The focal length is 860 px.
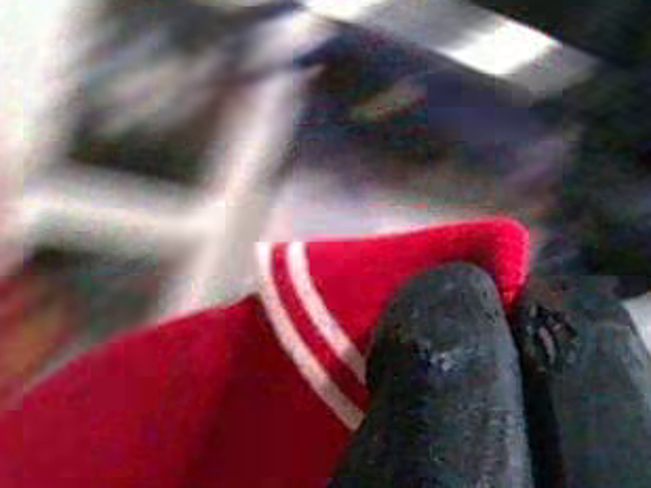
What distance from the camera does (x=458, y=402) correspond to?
65mm

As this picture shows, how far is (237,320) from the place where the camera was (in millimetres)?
113

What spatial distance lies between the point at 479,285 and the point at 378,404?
2.1 cm

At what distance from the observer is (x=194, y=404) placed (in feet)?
0.37

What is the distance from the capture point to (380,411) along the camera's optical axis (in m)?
0.07

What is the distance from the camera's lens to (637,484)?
0.193 feet

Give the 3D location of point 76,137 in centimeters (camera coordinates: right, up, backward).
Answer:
(-27.9, 12.2, -102.5)

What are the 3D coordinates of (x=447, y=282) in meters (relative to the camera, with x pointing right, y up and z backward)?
(0.012, -0.004, -0.084)

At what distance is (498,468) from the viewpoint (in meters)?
0.06

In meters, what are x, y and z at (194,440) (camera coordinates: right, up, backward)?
(-0.016, -0.025, -0.112)

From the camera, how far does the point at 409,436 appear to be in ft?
0.21

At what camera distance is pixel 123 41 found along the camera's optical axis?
997mm

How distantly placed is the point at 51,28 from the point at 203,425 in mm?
934

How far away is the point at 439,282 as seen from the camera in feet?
0.28
